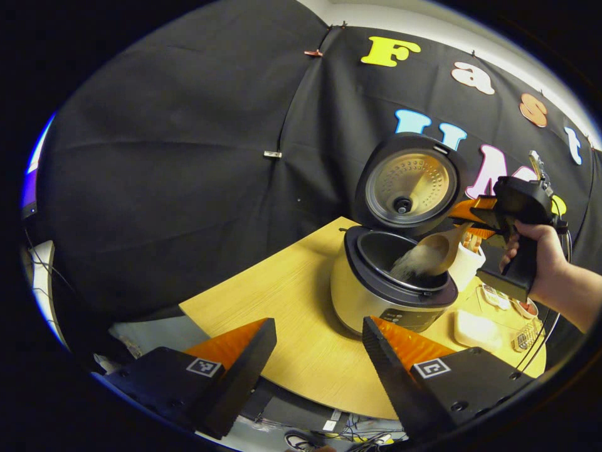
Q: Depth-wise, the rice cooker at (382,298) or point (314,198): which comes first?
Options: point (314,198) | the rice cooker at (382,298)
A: the rice cooker at (382,298)
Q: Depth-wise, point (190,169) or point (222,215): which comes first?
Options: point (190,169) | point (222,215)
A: point (190,169)
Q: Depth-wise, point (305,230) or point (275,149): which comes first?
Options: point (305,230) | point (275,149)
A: point (275,149)
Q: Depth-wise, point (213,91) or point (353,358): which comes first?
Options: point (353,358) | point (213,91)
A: point (353,358)
